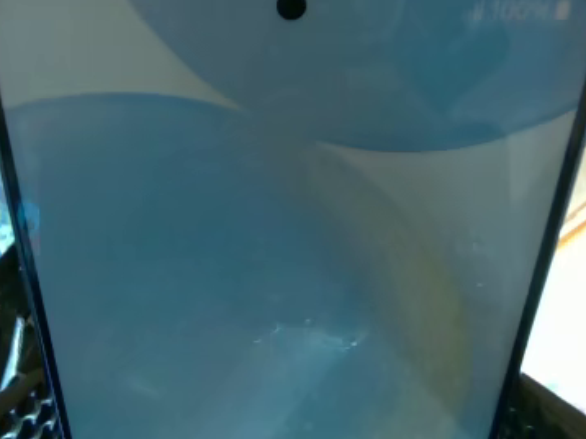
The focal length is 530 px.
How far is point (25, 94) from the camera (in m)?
0.065
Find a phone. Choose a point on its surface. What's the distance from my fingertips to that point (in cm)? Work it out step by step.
Where the fingertips would meet: at (259, 399), depth ≈ 9.5 cm
Phone: at (290, 120), depth ≈ 6.7 cm
Ahead = object depth - fingertip depth = 6.7 - 9.5 = -2.8 cm
Right of the fingertips ≈ 0.4 cm
Down from the fingertips ≈ -4.5 cm
Total distance = sqrt(ahead^2 + right^2 + down^2) = sqrt((-2.8)^2 + 0.4^2 + (-4.5)^2) = 5.3 cm
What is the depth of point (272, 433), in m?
0.088
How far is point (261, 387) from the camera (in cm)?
8.4
